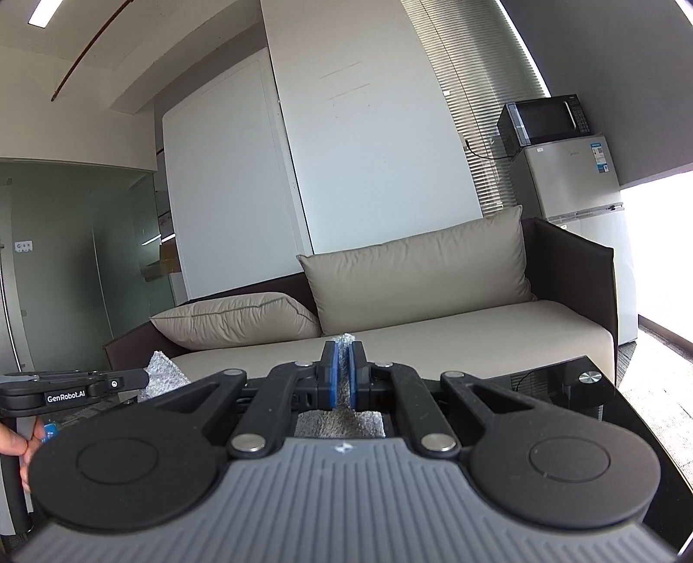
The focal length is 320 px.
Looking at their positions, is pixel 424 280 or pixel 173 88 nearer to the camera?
pixel 424 280

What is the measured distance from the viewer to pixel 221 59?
223.1cm

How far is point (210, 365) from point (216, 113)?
55.61 inches

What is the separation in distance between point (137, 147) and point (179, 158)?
1678 millimetres

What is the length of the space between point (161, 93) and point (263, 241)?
2.45 meters

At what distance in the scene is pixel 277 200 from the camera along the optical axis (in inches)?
61.83

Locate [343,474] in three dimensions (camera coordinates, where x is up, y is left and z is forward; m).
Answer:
(-0.036, 0.000, 0.050)

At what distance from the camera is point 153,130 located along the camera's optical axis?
2.90 meters

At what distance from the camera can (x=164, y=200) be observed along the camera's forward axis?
292.6cm

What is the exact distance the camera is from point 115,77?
218.1 cm

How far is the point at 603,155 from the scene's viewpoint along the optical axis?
1095 millimetres

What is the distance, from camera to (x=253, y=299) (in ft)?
4.80

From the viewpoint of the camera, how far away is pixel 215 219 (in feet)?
5.60

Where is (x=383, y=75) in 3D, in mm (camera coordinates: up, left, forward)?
(908, -177, 1268)

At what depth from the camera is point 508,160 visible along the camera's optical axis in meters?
1.63

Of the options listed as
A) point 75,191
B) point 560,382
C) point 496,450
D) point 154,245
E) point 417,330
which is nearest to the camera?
point 496,450

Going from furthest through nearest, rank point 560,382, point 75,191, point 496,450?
1. point 75,191
2. point 560,382
3. point 496,450

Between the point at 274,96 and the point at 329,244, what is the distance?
852mm

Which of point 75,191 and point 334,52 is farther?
point 75,191

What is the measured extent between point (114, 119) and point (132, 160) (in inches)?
20.94

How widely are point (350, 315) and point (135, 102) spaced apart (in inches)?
124.10

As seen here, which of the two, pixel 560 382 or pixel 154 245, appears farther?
pixel 154 245

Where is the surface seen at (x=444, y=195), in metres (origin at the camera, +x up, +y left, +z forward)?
(0.338, -0.435, 1.331)
